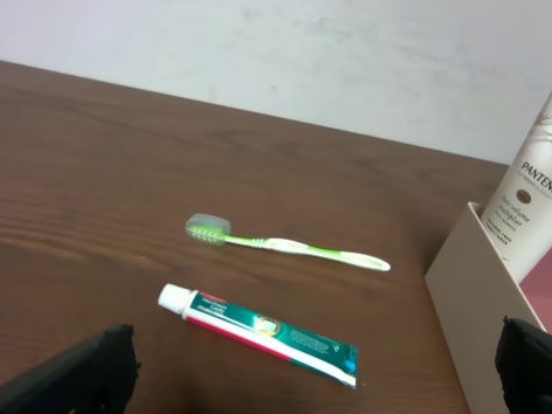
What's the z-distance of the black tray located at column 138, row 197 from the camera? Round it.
I can't answer that: there isn't a black tray in the photo.
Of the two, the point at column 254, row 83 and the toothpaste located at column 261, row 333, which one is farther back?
The point at column 254, row 83.
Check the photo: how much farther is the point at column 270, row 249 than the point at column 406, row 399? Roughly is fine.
Approximately 99 mm.
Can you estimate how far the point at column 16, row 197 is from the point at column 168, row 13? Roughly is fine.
Approximately 307 mm.
